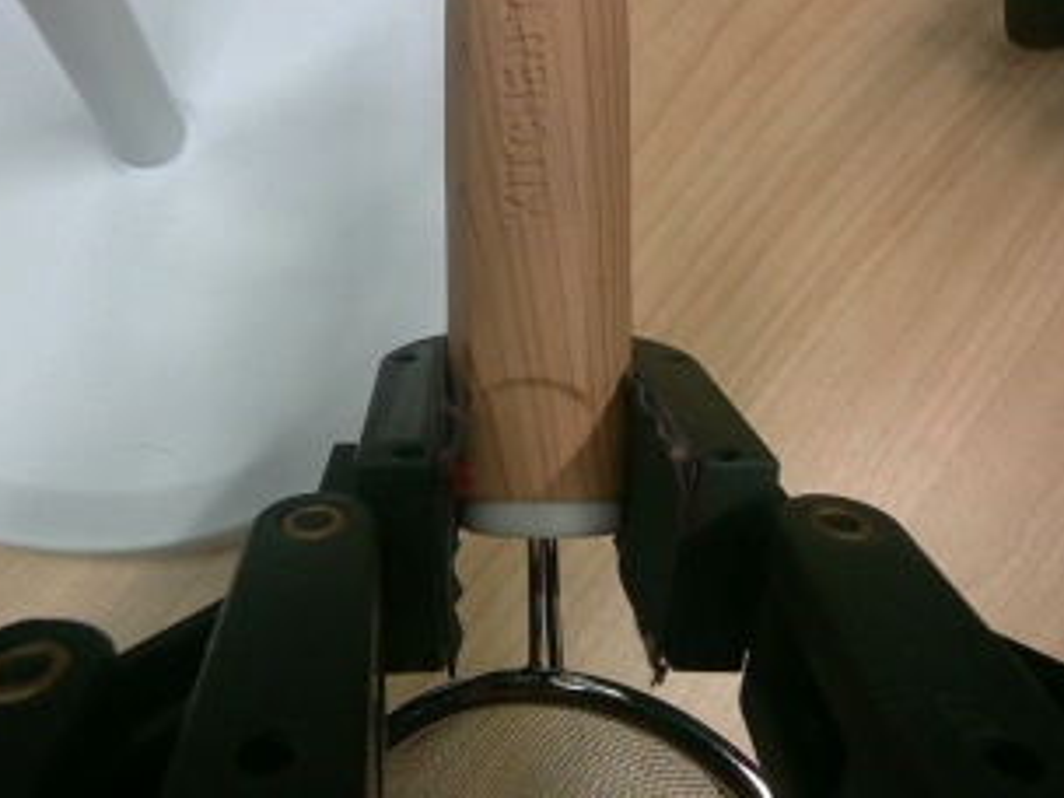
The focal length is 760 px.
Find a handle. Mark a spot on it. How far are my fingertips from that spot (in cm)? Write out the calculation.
Where the fingertips would meet: at (526, 429), depth ≈ 11.4 cm
Handle: at (537, 222), depth ≈ 9.4 cm
Forward = object depth − fingertip depth = 9.4 − 11.4 = -2.0 cm
Right of the fingertips ≈ 0.0 cm
Down from the fingertips ≈ -2.7 cm
Distance = √(forward² + right² + down²) = √((-2.0)² + 0.0² + (-2.7)²) = 3.4 cm
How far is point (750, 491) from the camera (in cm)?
7.7
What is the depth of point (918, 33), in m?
0.221
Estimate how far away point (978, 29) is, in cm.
22.2
